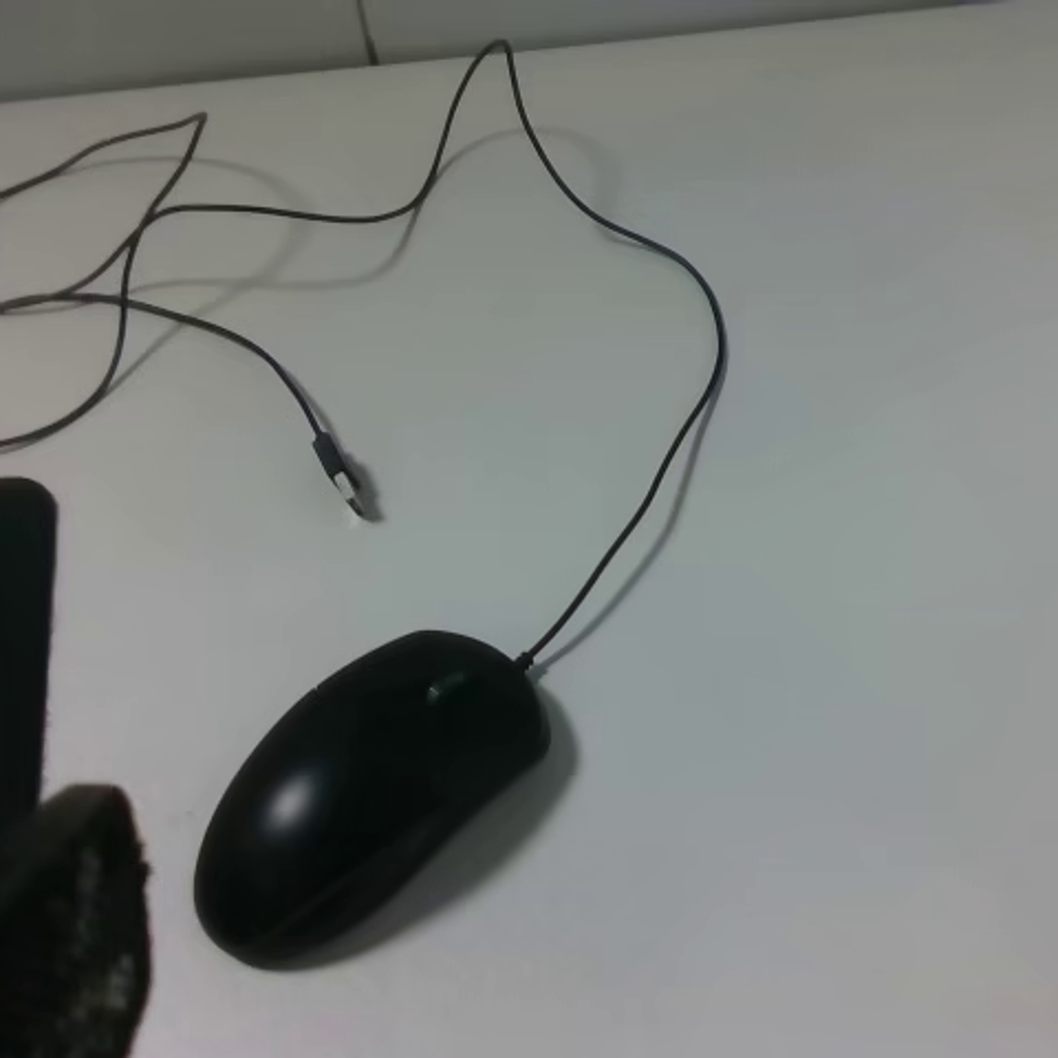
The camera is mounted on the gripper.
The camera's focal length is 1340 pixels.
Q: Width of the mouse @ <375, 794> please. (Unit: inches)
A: ~2.3 inches
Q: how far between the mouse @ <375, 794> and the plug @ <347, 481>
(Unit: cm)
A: ~14.1 centimeters
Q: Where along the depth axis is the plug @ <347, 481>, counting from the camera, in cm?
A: ~47.3 centimeters
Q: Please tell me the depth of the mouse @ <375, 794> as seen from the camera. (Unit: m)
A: ~0.368 meters
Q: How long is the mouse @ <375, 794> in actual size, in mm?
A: ~112 millimeters
